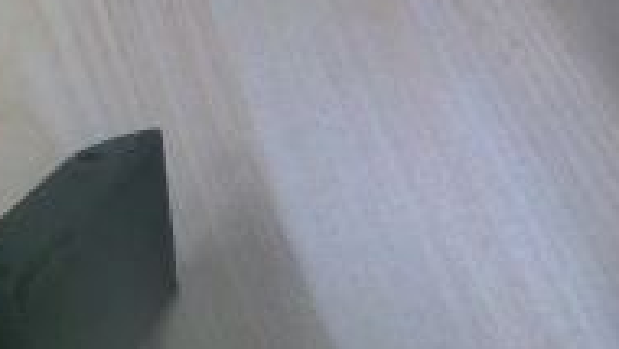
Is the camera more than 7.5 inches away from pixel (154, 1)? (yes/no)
No
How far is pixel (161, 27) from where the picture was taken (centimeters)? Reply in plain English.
Pixel (161, 27) sits 12.8 centimeters from the camera.
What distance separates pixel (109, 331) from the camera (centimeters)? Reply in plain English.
In camera coordinates, pixel (109, 331) has a depth of 7.6 centimeters.
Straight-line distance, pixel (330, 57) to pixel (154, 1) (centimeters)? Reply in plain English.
The distance from pixel (330, 57) to pixel (154, 1) is 3.5 centimeters.
